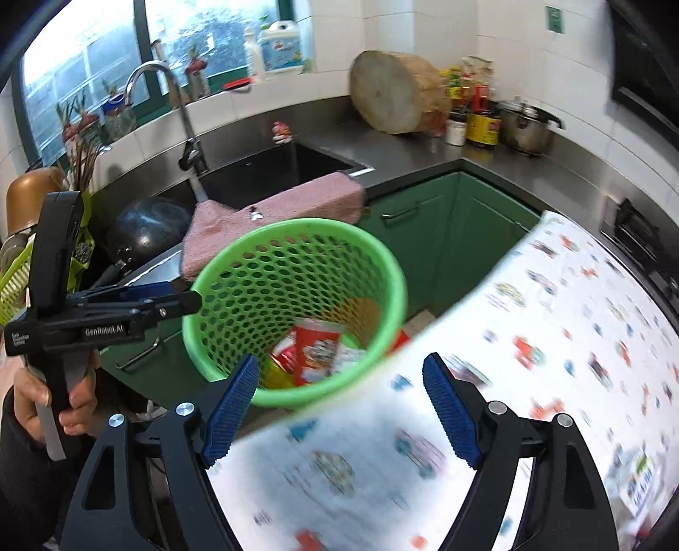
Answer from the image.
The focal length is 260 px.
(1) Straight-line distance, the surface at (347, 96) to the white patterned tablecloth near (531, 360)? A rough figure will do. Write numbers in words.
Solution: One thousand twenty-six millimetres
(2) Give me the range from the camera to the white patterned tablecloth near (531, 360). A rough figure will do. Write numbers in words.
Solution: Two hundred twenty millimetres
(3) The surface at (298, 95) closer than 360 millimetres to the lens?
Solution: No
